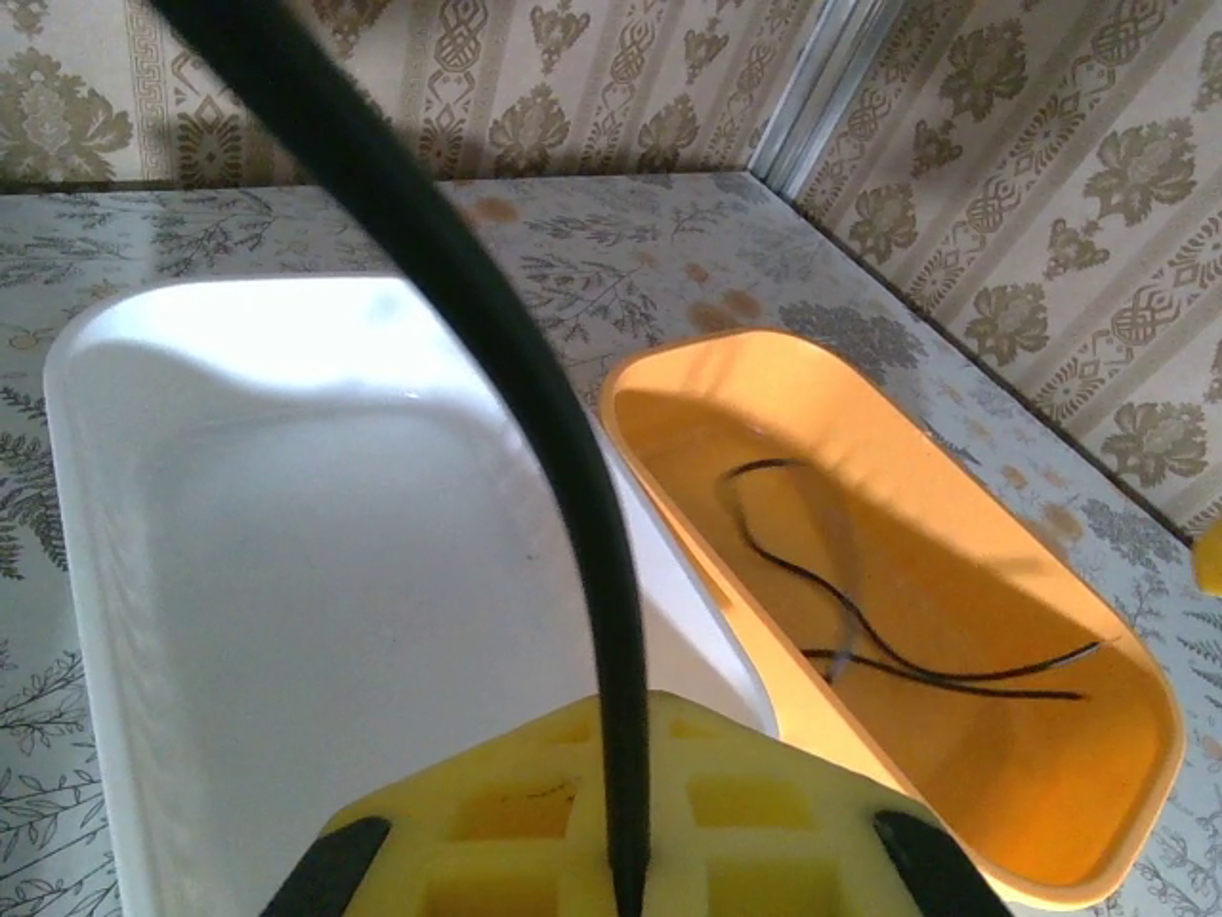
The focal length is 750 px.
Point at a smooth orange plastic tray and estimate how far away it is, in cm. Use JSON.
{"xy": [1051, 788], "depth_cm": 30.0}
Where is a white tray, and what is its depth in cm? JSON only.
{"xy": [329, 591], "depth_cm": 26.3}
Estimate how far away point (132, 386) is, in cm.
26.1
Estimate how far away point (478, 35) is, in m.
0.444
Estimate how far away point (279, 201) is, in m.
0.409
